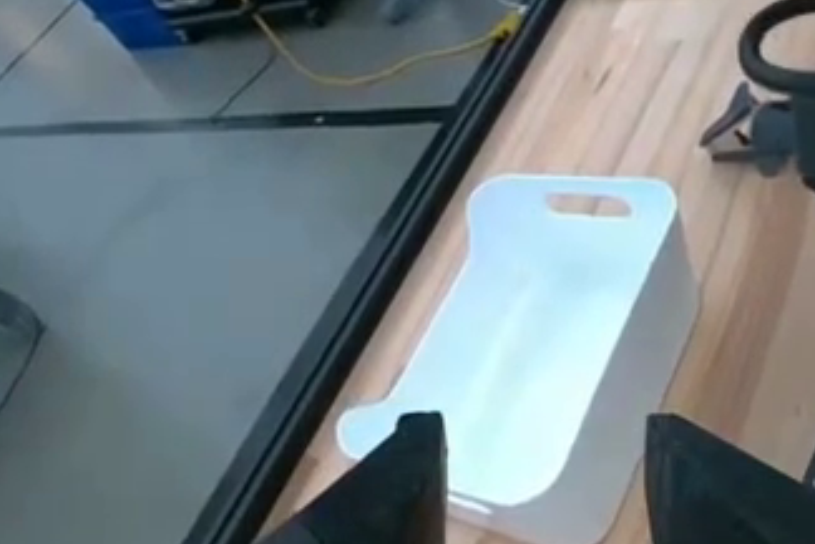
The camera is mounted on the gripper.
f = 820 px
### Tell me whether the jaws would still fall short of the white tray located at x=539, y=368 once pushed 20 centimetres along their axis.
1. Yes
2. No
1.

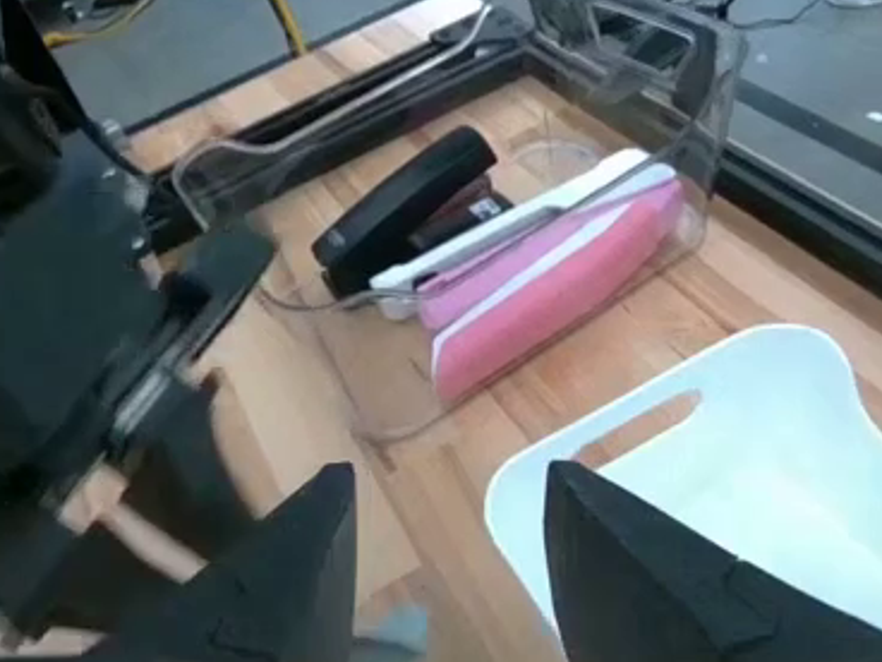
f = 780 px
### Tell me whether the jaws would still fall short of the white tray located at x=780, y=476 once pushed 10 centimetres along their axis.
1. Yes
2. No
1.

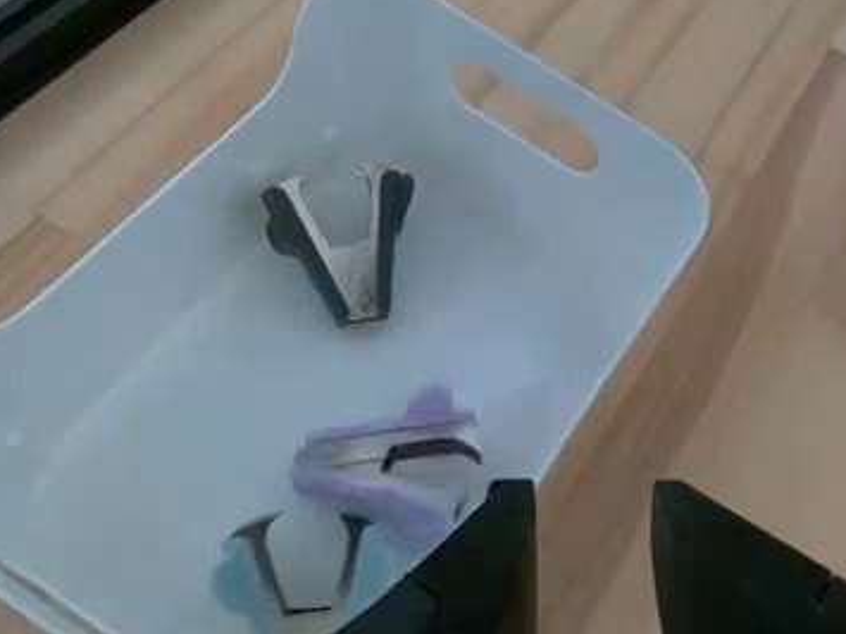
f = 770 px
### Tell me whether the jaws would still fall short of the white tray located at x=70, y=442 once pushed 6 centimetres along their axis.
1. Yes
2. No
1.

